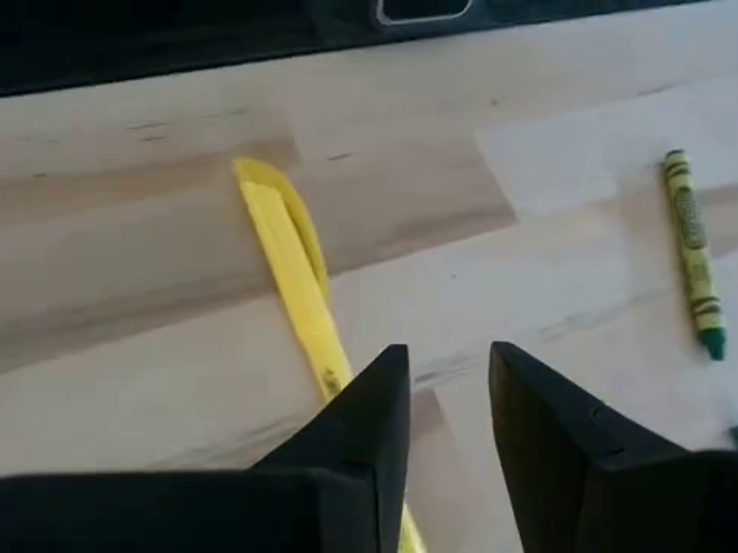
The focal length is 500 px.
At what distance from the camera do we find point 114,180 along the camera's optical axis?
16.8 centimetres

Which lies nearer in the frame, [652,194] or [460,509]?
[460,509]

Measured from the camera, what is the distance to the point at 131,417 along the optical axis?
13.8 cm

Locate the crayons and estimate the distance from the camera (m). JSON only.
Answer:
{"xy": [694, 248], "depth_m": 0.183}

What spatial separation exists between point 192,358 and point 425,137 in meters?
0.117

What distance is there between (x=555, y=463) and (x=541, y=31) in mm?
227

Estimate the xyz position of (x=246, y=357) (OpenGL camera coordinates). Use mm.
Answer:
(-35, -24, -149)

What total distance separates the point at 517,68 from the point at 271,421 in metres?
0.181

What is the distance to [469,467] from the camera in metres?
0.144

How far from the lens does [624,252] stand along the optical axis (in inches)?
7.33

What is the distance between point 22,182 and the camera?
163 millimetres

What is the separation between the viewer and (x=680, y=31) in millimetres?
254

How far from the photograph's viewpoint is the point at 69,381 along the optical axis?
0.139 meters

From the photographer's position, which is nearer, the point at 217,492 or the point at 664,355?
the point at 217,492

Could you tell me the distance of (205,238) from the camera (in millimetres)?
163

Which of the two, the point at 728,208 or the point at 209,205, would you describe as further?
the point at 728,208

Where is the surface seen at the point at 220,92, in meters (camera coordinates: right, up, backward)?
(-0.055, 0.068, -0.190)
